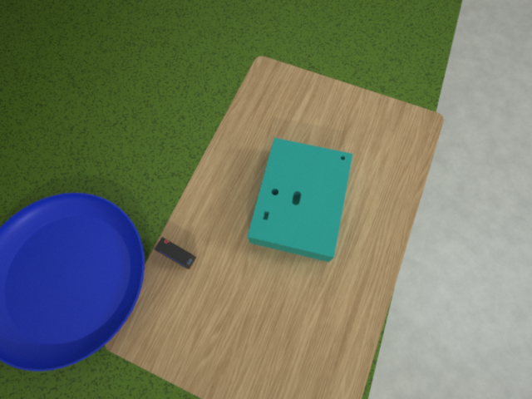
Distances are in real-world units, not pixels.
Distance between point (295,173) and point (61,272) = 38.5 cm
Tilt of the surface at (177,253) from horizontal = 0 deg
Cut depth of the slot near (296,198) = 1.8 cm
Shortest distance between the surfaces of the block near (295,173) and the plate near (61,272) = 15.3 cm
